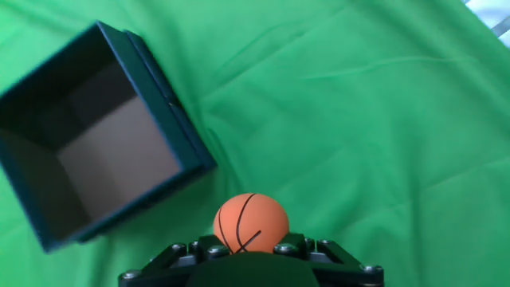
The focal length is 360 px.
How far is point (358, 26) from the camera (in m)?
0.329
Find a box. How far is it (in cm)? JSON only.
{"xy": [103, 150], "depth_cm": 38.0}
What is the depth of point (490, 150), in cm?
31.1
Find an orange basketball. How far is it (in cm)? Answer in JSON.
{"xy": [250, 219], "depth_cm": 16.1}
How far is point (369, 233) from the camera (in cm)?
33.2
